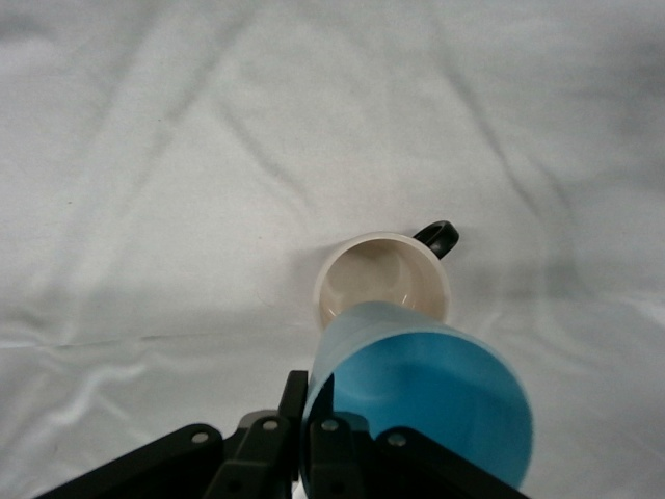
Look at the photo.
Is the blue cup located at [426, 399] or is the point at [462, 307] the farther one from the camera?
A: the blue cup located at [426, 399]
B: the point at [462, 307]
B: the point at [462, 307]
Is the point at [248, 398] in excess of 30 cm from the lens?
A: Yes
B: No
A: Yes
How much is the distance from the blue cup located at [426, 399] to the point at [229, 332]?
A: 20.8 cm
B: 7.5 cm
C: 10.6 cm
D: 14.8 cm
A: 20.8 cm
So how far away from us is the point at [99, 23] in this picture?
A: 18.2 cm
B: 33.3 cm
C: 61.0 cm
B: 33.3 cm
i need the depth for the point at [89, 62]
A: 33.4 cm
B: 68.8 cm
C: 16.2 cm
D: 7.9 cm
A: 33.4 cm
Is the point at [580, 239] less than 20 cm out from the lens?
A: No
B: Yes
A: No
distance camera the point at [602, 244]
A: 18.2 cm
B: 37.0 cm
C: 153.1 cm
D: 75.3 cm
B: 37.0 cm
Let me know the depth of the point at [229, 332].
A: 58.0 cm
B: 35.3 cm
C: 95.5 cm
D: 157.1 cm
B: 35.3 cm
